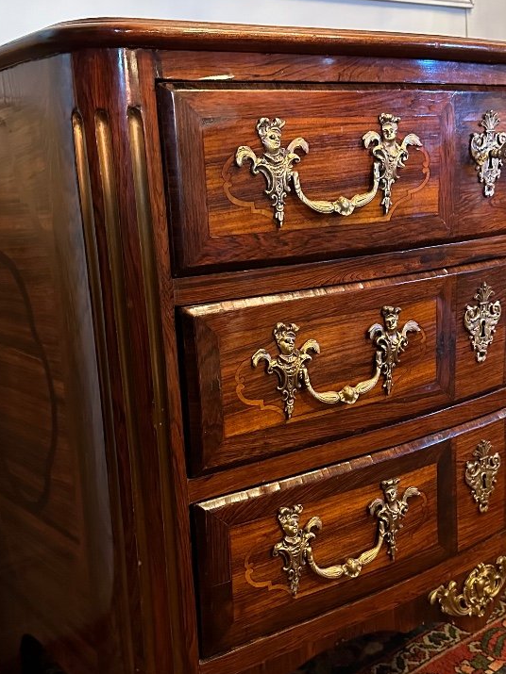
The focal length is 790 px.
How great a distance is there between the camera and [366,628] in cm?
102

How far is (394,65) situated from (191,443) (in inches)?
19.1

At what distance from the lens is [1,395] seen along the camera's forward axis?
108 centimetres

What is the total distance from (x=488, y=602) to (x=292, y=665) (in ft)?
1.18

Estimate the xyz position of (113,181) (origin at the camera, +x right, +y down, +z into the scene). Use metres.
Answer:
(-0.13, -0.15, 0.76)

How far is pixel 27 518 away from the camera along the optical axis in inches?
42.1

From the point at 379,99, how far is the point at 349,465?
1.41 ft

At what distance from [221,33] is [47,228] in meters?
0.27

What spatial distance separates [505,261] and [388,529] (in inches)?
15.8

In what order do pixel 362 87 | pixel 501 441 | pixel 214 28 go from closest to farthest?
1. pixel 214 28
2. pixel 362 87
3. pixel 501 441

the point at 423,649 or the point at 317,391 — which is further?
the point at 423,649

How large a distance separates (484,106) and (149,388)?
577 mm

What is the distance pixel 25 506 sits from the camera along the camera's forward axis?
1.07m

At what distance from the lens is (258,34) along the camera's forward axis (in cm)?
78

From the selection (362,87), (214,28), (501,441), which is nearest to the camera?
(214,28)

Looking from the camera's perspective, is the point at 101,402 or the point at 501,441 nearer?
the point at 101,402

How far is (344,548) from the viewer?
962 mm

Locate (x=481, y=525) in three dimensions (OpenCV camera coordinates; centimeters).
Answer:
(33, 27, 113)

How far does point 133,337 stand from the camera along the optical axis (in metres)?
0.79

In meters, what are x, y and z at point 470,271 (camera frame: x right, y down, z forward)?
(0.29, -0.09, 1.03)

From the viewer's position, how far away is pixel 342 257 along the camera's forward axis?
903 mm

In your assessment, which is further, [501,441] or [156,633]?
[501,441]

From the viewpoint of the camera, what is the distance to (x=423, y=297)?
0.98m
